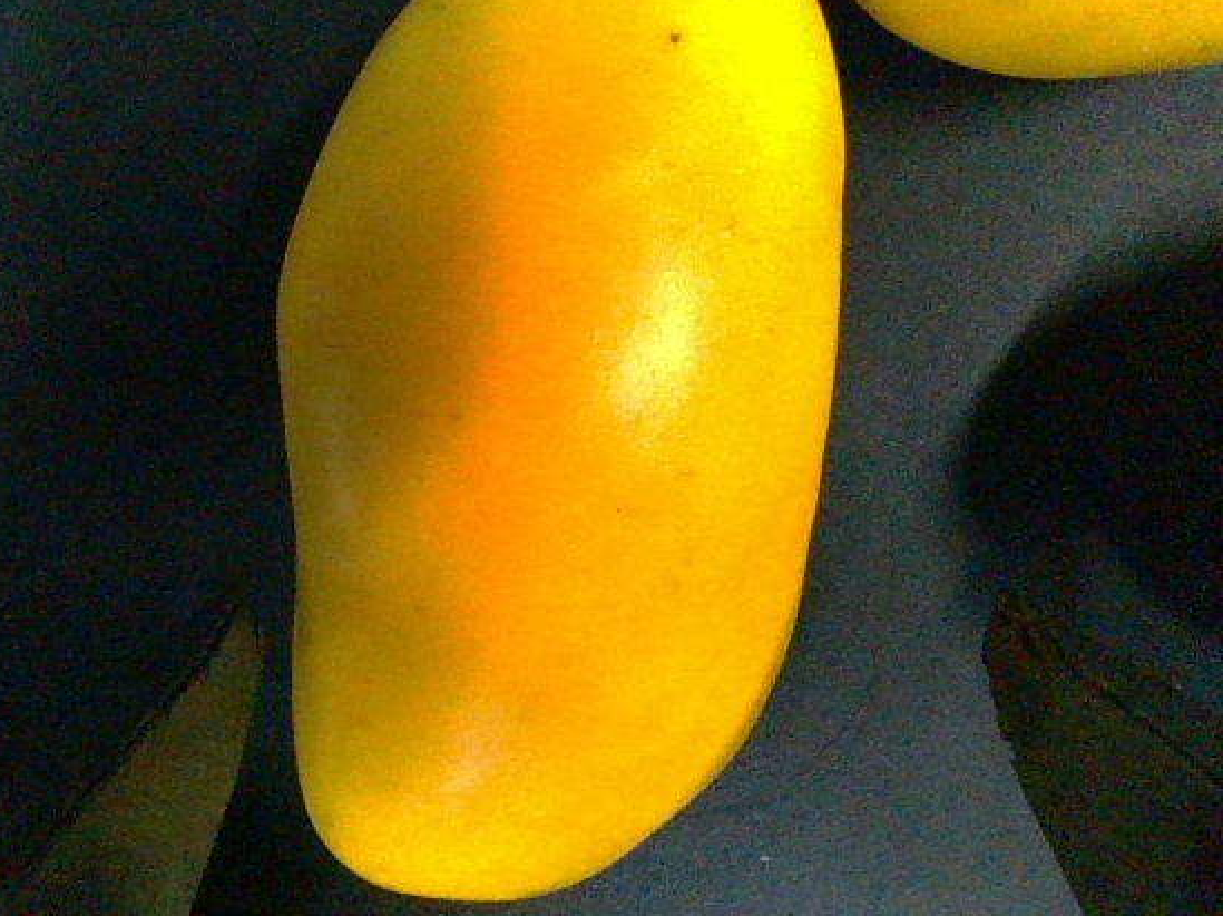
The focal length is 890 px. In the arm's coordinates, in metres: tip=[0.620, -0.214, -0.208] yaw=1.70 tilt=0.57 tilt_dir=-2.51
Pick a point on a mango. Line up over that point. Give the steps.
Mango: pixel (566, 406)
Going straight down, the gripper lands at: (580, 591)
Offset right in the picture ≈ 0.004 m
Offset up in the picture ≈ 0.022 m
Picture right, in the arm's axes = (cos(yaw), sin(yaw)) = (cos(1.70), sin(1.70)) = (-0.129, 0.992)
Picture up, in the arm's axes = (-sin(yaw), cos(yaw)) = (-0.992, -0.129)
Move = offset right × picture right + offset up × picture up = 0.004 × (-0.129, 0.992) + 0.022 × (-0.992, -0.129) = (-0.022, 0.001) m
Goal = tip + move = (0.620, -0.214) + (-0.022, 0.001) = (0.598, -0.213) m
Distance to move = √((-0.022)² + 0.001²) = 0.022 m
Already lined up (within 0.02 m)? 0.022 ≥ 0.02, so no
